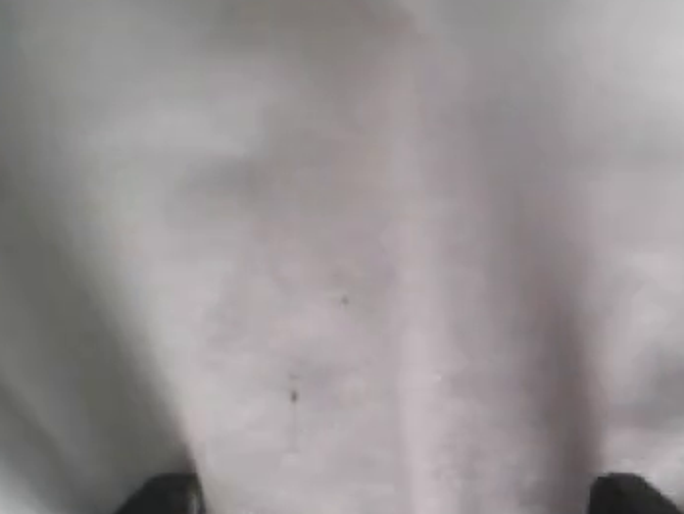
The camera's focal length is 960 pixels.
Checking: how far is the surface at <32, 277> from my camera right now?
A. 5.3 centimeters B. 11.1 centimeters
B
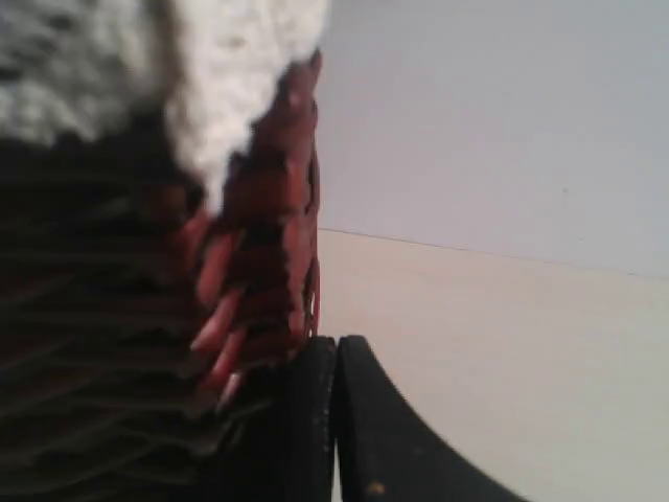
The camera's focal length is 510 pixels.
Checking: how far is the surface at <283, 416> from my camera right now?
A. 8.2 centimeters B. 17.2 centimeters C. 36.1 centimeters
A
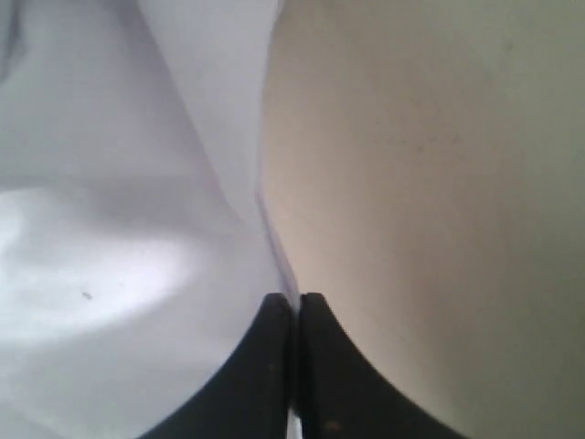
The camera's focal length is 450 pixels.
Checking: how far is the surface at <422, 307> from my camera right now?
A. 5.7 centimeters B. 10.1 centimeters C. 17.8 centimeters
C
